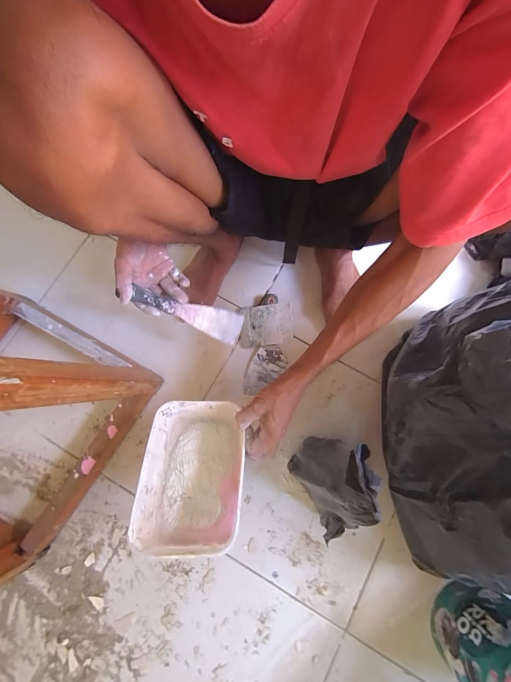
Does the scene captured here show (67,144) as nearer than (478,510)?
Yes

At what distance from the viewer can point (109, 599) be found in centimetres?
47.0

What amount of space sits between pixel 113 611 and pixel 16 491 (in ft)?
0.89

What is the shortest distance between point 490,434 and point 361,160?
32.8 centimetres

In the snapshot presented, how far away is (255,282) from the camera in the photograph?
584mm

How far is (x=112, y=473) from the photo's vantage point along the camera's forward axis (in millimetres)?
505

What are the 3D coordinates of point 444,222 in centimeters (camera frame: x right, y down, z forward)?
(16.7, -10.5, 24.2)

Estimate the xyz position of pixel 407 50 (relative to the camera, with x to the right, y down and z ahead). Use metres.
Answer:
(0.091, -0.173, 0.163)

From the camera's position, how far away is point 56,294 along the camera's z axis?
1.878ft

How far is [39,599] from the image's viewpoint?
18.52 inches

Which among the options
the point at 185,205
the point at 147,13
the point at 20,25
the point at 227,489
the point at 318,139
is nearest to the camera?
the point at 20,25

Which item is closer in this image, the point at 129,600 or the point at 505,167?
the point at 505,167

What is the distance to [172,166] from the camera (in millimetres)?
231

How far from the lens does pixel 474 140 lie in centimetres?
18.9

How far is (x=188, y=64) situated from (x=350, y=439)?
0.55m

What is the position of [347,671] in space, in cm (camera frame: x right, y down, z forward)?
(15.0, 53.7, 44.4)

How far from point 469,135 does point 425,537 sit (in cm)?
47.5

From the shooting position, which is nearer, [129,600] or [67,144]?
[67,144]

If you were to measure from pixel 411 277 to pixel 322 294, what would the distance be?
0.889 ft

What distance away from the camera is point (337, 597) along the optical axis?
1.522 ft

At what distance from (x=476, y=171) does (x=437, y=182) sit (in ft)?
0.08

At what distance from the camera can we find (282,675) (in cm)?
44.5

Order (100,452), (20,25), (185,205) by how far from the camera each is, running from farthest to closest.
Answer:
(100,452) > (185,205) > (20,25)
